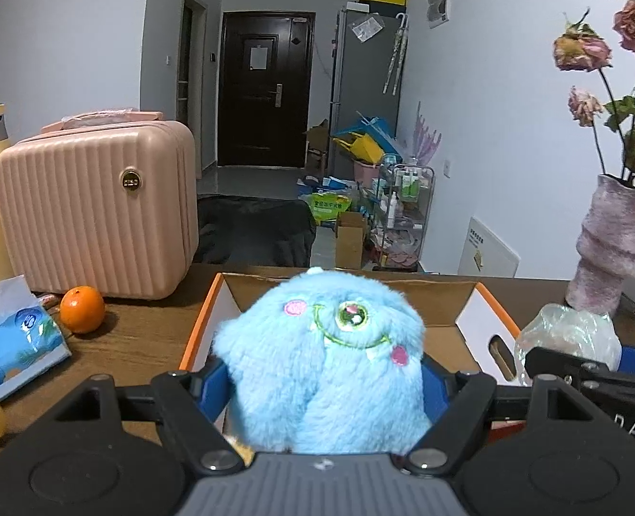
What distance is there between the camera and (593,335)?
141 mm

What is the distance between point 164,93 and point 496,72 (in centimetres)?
260.2

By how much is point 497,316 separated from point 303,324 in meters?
0.327

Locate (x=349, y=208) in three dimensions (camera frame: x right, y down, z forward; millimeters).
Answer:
(237, -370, 2663)

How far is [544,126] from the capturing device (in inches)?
36.78

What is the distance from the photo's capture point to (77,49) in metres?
1.933

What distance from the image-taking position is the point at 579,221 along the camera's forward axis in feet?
2.592

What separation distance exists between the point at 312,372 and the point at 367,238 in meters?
2.272

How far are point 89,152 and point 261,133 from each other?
442.7 centimetres

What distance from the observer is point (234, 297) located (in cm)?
42.4

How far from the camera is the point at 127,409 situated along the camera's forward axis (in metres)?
0.087

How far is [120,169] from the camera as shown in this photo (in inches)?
14.40

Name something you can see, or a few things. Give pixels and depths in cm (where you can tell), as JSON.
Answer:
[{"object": "open box", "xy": [442, 305], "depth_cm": 44.3}, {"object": "pink case", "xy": [98, 207], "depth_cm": 38.2}, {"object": "tissue pack", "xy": [7, 340]}]

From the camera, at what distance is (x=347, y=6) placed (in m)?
2.349

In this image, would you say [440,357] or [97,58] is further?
[97,58]

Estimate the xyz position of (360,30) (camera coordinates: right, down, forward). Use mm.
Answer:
(332, -1828, 2443)

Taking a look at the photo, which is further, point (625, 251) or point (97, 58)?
point (97, 58)

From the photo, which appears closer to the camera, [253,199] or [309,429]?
[309,429]
